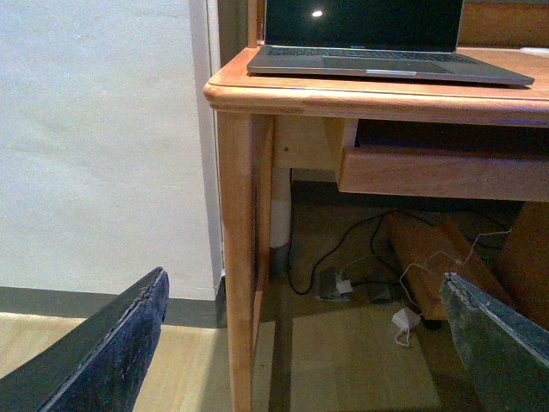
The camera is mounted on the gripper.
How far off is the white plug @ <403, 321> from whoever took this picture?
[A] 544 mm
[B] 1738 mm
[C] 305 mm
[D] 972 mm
D
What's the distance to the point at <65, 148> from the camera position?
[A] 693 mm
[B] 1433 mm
A
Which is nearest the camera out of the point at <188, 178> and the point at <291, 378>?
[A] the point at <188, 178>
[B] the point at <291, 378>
A
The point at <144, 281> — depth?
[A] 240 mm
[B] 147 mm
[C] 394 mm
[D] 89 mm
D
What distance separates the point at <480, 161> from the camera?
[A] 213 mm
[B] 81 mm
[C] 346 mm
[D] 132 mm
C
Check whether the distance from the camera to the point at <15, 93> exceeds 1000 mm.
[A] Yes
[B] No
B
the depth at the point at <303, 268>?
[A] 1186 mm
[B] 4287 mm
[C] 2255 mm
A
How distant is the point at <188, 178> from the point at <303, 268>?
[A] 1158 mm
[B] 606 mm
B
